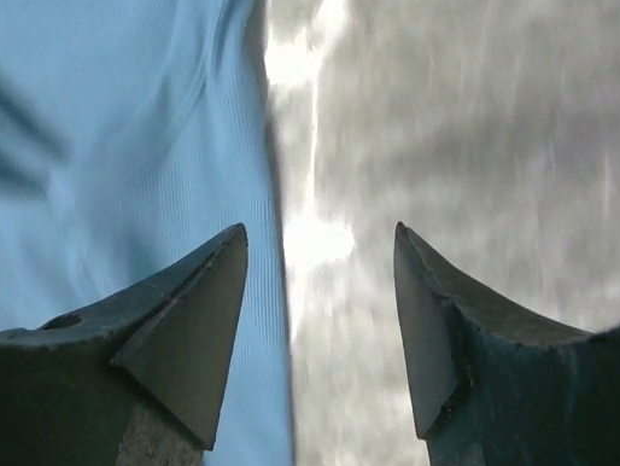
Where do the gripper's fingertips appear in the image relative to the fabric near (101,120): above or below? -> below
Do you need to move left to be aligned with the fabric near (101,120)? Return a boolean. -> true
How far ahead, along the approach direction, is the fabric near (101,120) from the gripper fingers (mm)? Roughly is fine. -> roughly 75 mm
